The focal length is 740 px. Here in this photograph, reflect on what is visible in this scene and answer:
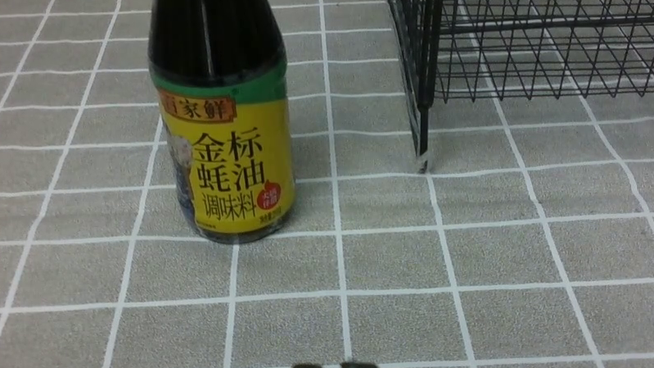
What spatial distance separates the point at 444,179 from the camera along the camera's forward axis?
38.6cm

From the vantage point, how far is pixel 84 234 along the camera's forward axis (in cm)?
35.7

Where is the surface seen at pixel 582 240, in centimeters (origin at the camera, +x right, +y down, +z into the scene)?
(12.0, 2.7, 34.8)

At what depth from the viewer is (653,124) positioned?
0.422m

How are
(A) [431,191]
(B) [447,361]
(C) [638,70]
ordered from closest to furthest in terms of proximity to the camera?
(B) [447,361] → (A) [431,191] → (C) [638,70]

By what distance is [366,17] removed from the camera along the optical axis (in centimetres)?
53.4

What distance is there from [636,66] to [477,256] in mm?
208

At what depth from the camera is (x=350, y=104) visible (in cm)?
44.4

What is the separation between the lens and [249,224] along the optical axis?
0.340 metres

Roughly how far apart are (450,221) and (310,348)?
0.337 ft

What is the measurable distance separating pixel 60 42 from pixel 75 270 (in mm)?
232

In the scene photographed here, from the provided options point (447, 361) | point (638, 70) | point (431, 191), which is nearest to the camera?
point (447, 361)

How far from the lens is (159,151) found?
0.411 metres

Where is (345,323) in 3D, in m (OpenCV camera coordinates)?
(0.008, 0.059, 0.309)

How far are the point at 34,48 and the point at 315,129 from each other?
0.217 meters

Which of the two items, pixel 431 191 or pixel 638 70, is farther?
pixel 638 70

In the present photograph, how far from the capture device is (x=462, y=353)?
11.65 inches

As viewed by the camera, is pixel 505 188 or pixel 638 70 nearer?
pixel 505 188

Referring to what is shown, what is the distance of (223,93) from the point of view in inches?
11.53

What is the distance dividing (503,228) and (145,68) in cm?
25.7

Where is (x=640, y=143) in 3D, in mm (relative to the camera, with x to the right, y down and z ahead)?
(171, -22, 408)

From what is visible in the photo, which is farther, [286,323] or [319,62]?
[319,62]

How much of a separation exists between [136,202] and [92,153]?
5.4cm
